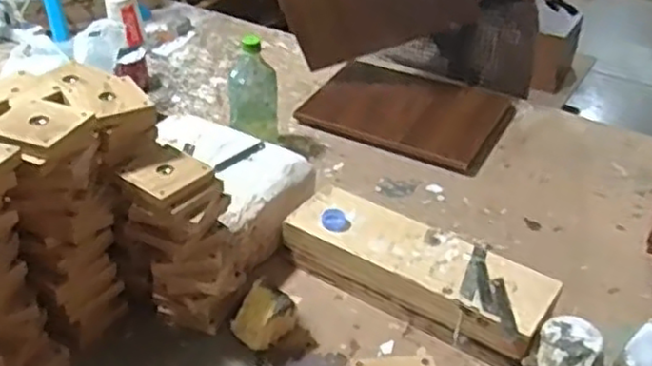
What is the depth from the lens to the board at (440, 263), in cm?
88.0
